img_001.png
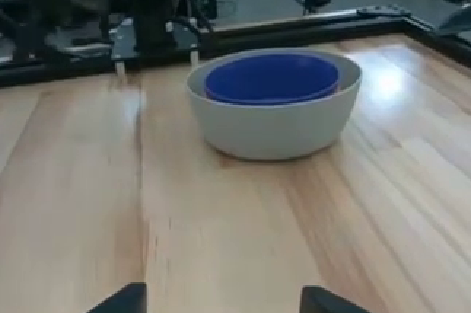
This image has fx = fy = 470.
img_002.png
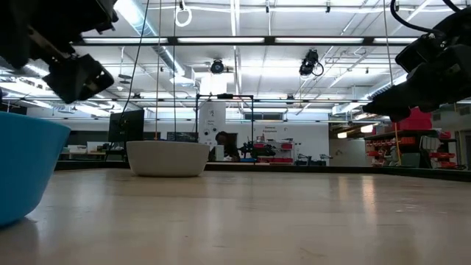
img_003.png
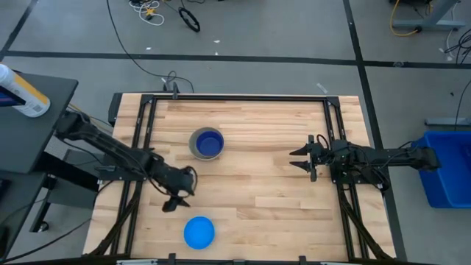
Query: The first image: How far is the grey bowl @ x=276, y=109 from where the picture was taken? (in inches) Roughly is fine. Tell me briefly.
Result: Roughly 15 inches.
